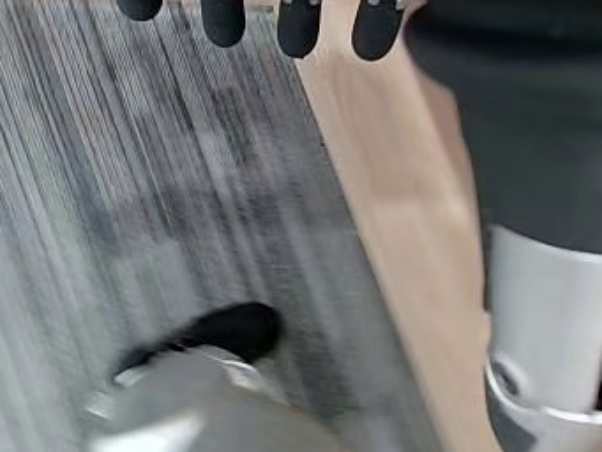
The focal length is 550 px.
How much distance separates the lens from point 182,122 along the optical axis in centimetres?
56.4

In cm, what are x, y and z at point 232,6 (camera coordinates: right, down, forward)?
(-2.1, -6.9, 16.6)

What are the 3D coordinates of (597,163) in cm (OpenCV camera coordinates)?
(3.2, -0.7, 6.2)

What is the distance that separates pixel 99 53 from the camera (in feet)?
1.73

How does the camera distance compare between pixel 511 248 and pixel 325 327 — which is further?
pixel 325 327

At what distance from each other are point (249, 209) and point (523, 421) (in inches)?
20.46

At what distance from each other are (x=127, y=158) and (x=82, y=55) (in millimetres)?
110

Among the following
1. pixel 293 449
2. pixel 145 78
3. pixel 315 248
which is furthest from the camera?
pixel 315 248

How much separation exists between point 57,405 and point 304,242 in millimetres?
299

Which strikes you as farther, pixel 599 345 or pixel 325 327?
pixel 325 327

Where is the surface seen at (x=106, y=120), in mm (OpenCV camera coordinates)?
(-194, -106, 533)

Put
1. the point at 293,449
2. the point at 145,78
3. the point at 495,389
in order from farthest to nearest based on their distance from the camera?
the point at 145,78 → the point at 293,449 → the point at 495,389

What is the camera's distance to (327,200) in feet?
2.10

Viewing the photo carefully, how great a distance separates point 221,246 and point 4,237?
21.2cm

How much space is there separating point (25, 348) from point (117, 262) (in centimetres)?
11.4

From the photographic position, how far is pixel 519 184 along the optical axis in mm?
69

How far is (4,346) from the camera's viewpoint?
1.665 ft

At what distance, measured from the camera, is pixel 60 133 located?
0.52 metres

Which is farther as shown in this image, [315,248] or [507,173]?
[315,248]

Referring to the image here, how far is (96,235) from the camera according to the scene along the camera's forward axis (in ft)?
1.75

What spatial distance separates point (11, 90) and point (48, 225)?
0.13 meters

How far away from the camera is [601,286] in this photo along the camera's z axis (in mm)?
71

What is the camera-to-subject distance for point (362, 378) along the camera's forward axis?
2.196 feet
